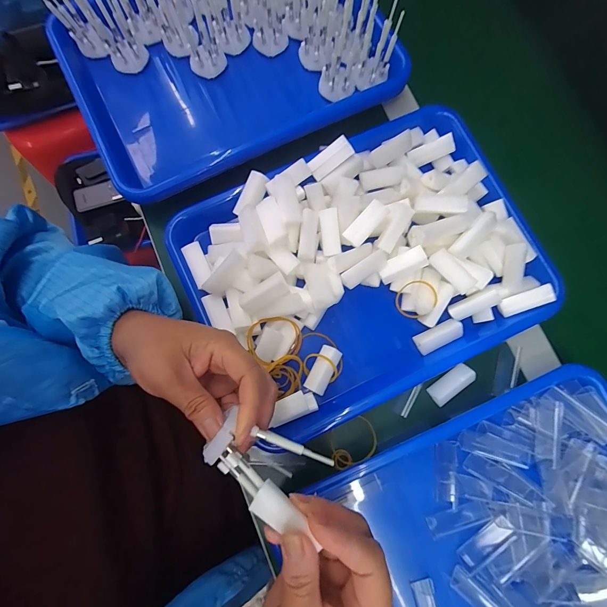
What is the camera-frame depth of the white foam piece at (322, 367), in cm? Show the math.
Opposite edges: (335, 348), (313, 393)
True span across the view: about 4.8 cm
Span in pixels = sqrt((335 - 313)^2 + (393 - 348)^2) = 50 px
Focal length: about 310 px
Depth = focal length * true span / span in pixels = 310 * 4.8 / 50 = 29.8 cm
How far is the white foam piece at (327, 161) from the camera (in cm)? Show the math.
Opposite edges: (311, 173), (349, 143)
True span across the view: about 4.8 cm
Span in pixels = sqrt((349 - 311)^2 + (173 - 143)^2) = 48 px
Depth = focal length * true span / span in pixels = 310 * 4.8 / 48 = 31.0 cm
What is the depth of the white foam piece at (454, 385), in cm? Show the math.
Opposite edges: (431, 399), (471, 368)
True span across the view: about 4.9 cm
Span in pixels = sqrt((471 - 431)^2 + (399 - 368)^2) = 51 px
Depth = focal length * true span / span in pixels = 310 * 4.9 / 51 = 29.8 cm
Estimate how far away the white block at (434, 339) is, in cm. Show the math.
Opposite edges: (416, 347), (462, 324)
True span across the view: about 5.1 cm
Span in pixels = sqrt((462 - 416)^2 + (347 - 324)^2) = 51 px
Depth = focal length * true span / span in pixels = 310 * 5.1 / 51 = 31.0 cm
